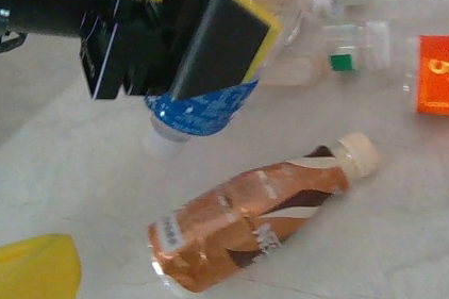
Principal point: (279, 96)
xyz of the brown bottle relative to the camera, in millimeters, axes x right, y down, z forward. (-21, 77, 265)
